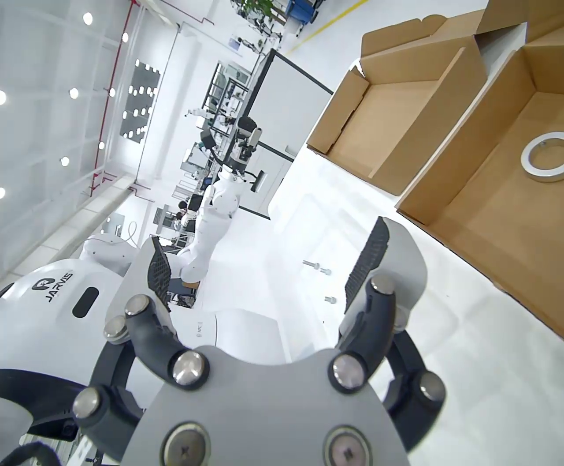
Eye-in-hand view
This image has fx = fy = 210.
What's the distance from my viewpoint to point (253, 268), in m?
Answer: 2.705
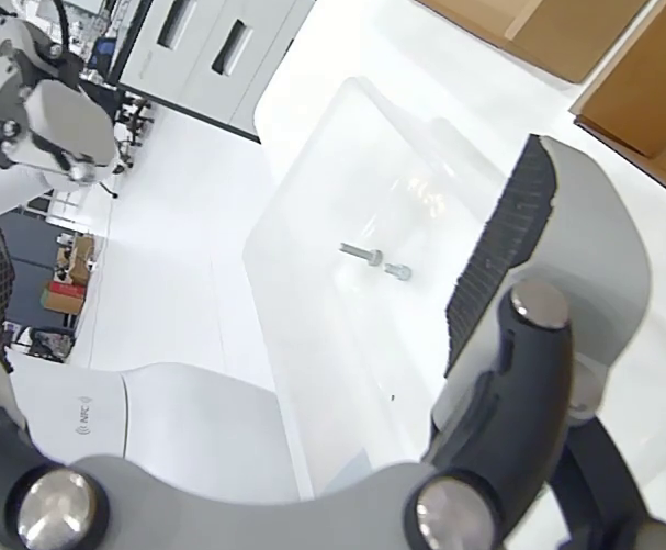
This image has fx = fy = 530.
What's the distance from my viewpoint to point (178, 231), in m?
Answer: 3.385
